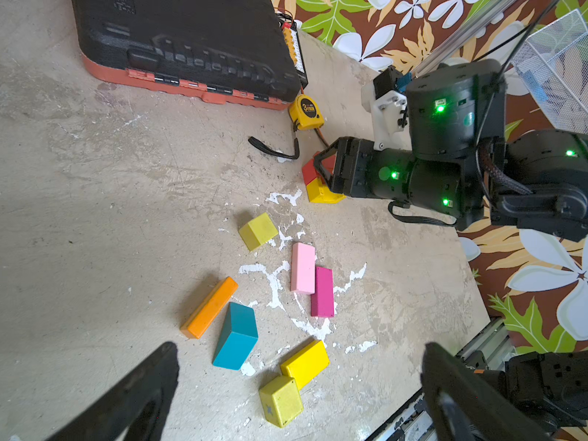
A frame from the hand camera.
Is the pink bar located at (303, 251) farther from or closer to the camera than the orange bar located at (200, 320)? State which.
farther
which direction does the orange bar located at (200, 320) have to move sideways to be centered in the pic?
right
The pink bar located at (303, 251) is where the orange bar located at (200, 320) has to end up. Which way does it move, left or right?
right
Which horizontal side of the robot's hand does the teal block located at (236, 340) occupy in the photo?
left
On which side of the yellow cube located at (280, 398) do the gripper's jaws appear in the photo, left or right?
right
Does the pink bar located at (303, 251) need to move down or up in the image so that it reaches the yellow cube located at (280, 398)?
down
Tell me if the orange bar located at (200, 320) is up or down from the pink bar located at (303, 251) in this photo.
down
